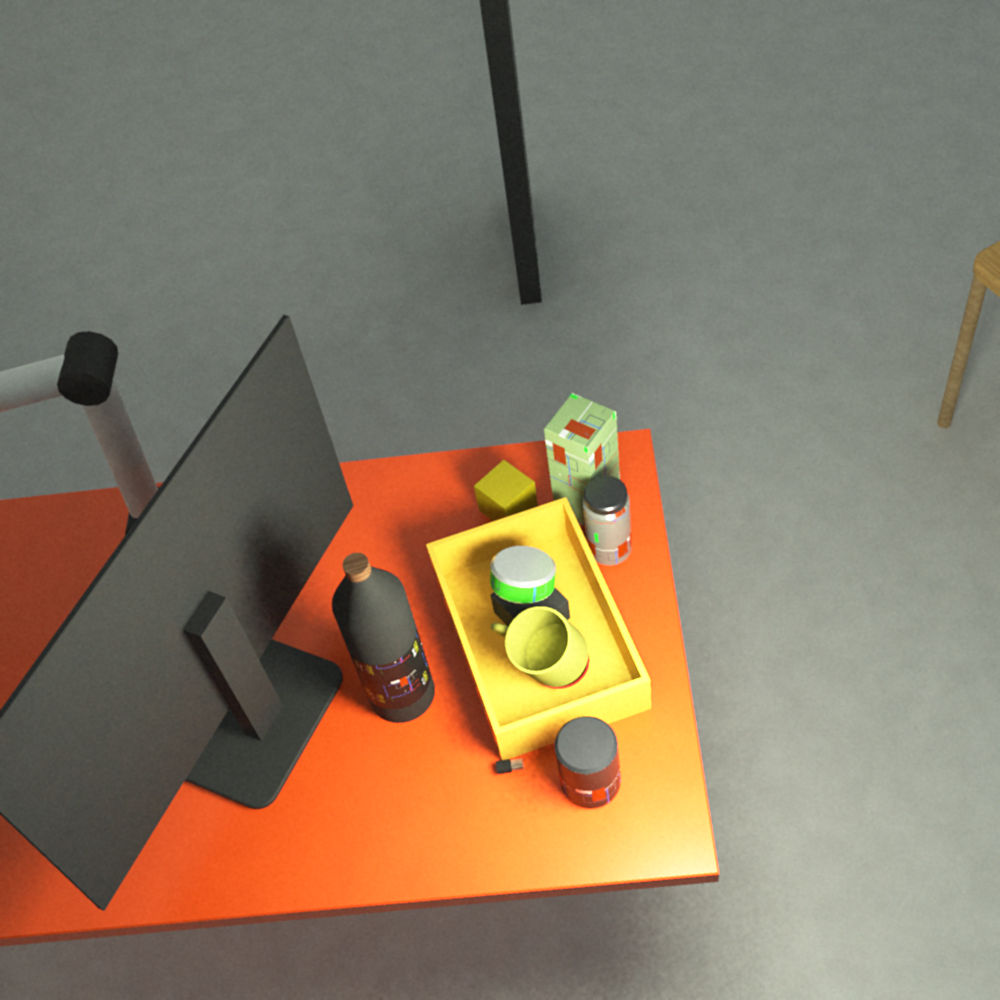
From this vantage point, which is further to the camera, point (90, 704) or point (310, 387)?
point (310, 387)

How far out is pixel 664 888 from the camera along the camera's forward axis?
225.2cm

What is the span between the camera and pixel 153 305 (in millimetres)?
3220

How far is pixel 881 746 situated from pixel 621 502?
0.933 m

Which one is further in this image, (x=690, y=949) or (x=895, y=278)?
(x=895, y=278)

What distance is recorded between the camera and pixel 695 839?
158.2 centimetres

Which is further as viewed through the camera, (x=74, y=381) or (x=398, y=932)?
(x=398, y=932)

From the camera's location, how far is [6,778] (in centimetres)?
128.3

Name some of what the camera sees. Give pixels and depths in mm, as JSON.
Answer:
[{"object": "cube", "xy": [505, 492], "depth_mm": 1838}, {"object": "plug", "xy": [508, 766], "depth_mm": 1648}]

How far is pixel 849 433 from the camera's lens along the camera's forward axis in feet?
9.084

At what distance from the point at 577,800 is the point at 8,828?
28.53 inches

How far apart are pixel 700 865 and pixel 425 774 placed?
35.6cm

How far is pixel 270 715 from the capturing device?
171.2 cm

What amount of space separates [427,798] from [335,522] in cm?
38.9

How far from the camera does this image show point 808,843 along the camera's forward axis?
2.271 metres

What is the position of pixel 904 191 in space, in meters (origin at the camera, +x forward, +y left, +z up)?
(3.169, -0.965, 0.736)

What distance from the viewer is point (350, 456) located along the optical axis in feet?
9.442

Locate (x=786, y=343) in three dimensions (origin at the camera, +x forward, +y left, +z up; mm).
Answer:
(2931, -632, 345)
